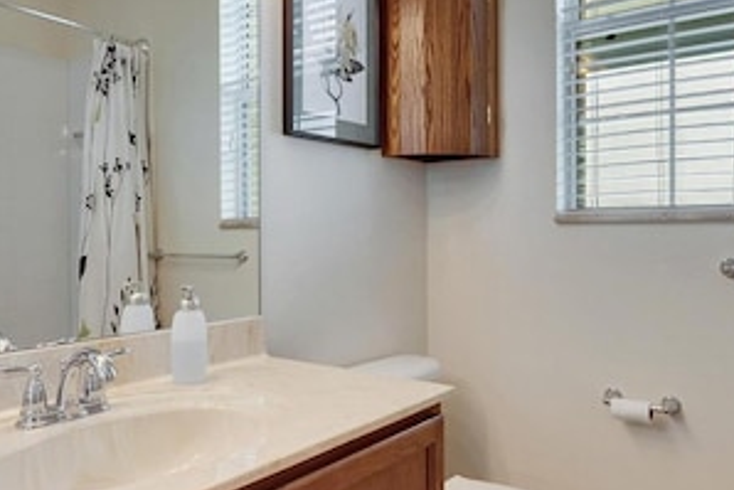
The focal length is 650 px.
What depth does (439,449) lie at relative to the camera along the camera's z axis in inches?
51.6

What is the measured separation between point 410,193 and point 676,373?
957mm

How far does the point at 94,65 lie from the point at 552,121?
1.30 meters

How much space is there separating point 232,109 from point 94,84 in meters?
0.35

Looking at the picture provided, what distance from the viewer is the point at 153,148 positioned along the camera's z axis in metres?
1.46

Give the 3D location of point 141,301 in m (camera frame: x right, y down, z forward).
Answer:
(-0.49, 0.12, 1.43)

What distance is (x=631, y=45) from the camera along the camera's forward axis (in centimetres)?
188

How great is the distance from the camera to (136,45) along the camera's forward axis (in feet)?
4.57

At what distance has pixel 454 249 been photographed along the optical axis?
7.25 feet

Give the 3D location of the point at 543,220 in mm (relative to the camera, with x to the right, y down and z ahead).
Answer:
(545, -78, 2018)

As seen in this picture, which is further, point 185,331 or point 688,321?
point 688,321

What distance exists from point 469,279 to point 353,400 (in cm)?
101

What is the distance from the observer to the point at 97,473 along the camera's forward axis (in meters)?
1.13

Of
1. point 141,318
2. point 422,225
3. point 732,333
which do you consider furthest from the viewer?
point 422,225

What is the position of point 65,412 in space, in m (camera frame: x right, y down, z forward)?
(-0.52, 0.29, 1.14)

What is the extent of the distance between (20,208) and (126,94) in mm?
333

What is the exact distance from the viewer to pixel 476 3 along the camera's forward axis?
1975mm

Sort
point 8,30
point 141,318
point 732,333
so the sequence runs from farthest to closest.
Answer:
1. point 732,333
2. point 141,318
3. point 8,30

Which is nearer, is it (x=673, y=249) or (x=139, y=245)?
(x=139, y=245)

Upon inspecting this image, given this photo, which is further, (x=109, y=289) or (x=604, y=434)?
(x=604, y=434)

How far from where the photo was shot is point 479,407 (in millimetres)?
2171

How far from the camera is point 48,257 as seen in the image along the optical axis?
4.17 ft

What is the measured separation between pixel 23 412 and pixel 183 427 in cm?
27
